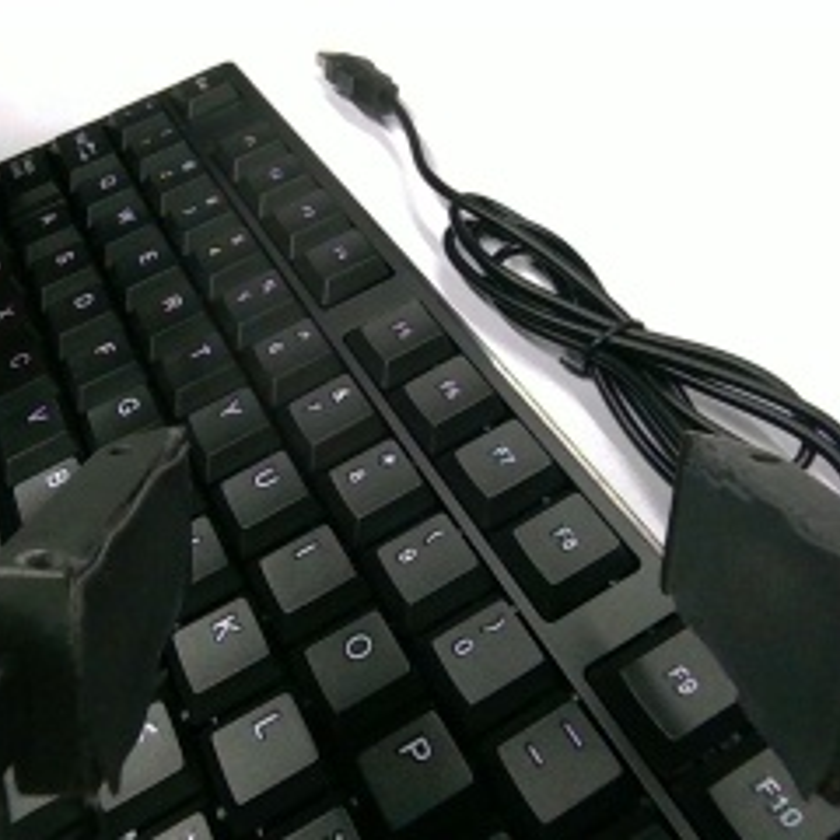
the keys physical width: 1.5 cm
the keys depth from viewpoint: 14.6 cm
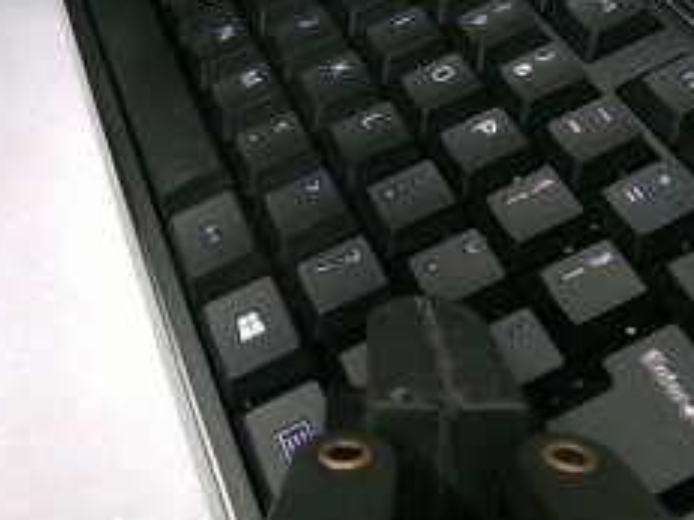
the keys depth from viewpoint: 13.8 cm
